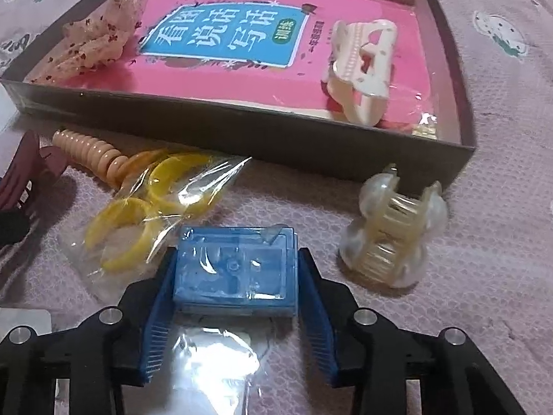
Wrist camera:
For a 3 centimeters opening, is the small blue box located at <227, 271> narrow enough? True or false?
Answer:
false
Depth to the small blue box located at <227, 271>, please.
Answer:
~4.0 inches
